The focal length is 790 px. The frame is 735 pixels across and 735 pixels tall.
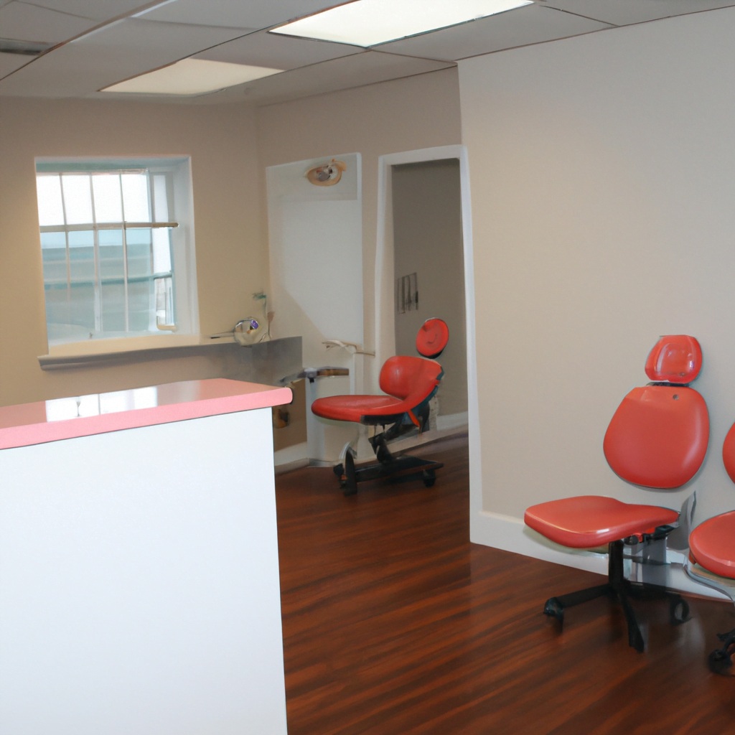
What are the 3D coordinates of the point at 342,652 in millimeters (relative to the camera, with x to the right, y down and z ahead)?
(-96, 1106, 3078)

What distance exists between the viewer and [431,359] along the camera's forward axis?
17.4 ft

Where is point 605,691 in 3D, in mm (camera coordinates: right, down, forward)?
(825, 1123, 2752)

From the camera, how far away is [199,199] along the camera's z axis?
226 inches

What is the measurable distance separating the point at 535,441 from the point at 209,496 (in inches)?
91.5

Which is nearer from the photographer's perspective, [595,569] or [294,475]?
[595,569]

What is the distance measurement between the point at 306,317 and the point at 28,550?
4.15 meters

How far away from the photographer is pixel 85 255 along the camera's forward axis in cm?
558

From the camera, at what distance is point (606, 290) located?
143 inches

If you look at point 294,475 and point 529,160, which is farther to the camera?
point 294,475

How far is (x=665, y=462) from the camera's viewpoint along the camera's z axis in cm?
330

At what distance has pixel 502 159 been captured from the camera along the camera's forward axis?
3949 millimetres

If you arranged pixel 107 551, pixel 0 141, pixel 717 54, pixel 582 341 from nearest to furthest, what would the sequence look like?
pixel 107 551
pixel 717 54
pixel 582 341
pixel 0 141

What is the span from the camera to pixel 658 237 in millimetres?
3432

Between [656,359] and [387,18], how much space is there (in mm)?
1842

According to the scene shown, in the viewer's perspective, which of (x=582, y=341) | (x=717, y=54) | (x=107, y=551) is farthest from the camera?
(x=582, y=341)

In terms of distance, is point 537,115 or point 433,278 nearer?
point 537,115

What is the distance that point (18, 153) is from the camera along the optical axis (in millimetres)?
5020

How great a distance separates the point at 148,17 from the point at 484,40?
1.51 meters

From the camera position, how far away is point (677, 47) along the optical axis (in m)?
3.28

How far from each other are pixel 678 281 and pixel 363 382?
8.67 feet

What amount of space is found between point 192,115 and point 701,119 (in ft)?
11.9

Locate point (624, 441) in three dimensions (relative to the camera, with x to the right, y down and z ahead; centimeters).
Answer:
(111, 32, 344)
